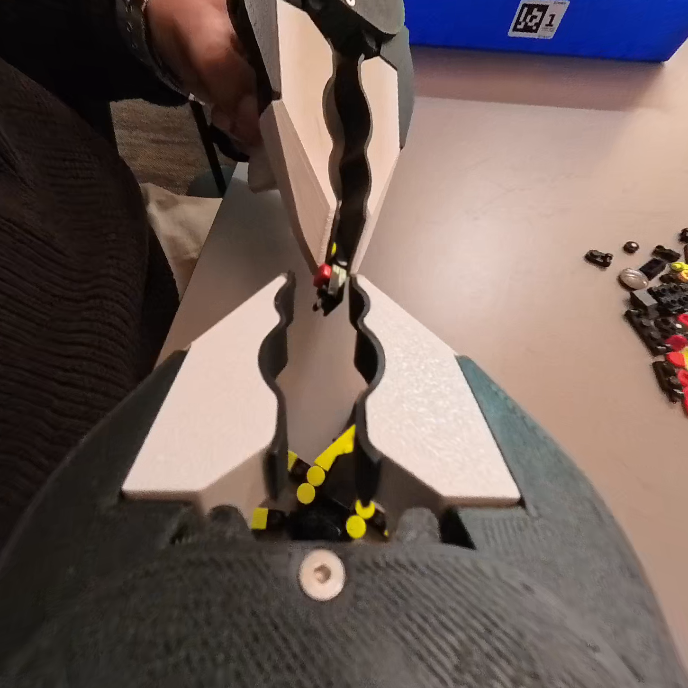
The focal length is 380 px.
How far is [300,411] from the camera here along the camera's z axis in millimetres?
202

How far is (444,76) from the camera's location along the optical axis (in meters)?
0.333

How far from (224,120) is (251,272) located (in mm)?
87

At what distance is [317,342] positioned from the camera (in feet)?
0.717

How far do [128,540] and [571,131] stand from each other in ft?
1.268

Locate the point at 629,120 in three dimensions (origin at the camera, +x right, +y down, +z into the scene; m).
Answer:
(0.235, -0.188, 0.314)

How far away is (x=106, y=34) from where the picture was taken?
20.6 cm

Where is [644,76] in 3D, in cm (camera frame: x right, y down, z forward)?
(27.2, -24.5, 34.2)

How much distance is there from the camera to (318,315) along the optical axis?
0.226 metres

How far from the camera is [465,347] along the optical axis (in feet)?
0.728

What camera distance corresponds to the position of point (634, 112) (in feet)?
1.047

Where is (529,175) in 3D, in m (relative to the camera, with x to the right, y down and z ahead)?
(0.137, -0.128, 0.283)

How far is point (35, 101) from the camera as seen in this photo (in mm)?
194

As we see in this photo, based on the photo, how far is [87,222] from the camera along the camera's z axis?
20.0 cm

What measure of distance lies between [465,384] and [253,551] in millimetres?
55

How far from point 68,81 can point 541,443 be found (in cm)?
34.1
